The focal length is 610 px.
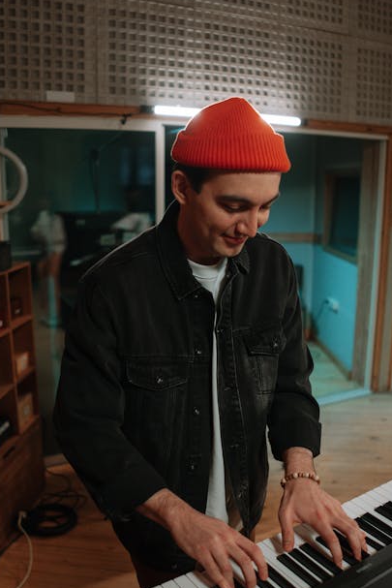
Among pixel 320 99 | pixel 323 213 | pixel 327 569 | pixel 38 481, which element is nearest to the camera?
pixel 327 569

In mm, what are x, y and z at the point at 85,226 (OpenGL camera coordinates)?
(-721, 441, -3997)

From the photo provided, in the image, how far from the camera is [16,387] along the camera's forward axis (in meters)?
3.34

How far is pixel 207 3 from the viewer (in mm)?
3870

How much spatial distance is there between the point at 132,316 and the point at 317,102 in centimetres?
366

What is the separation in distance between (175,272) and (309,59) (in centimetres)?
357

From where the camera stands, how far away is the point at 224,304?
138cm

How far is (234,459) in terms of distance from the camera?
4.60 feet

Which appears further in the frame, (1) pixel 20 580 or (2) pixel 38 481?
(2) pixel 38 481

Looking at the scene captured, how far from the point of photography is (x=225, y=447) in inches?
54.7

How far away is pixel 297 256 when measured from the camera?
6.97 m

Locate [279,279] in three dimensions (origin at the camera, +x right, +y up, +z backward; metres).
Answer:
(0.20, 0.03, -1.48)

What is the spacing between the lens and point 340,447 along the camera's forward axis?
4.21 meters

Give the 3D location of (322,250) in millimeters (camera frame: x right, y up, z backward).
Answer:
(1393, 476, -6675)

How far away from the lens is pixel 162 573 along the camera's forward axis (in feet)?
4.77

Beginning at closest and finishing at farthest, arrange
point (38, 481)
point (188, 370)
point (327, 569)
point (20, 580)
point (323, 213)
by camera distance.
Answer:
point (327, 569) < point (188, 370) < point (20, 580) < point (38, 481) < point (323, 213)

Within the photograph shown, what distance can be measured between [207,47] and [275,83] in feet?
1.95

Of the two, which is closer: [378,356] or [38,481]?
[38,481]

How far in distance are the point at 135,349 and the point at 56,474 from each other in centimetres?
279

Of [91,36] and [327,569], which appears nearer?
[327,569]

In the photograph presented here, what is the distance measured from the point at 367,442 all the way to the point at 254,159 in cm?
365

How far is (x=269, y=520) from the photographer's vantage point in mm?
3232

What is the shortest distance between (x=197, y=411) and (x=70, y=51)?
9.15 feet
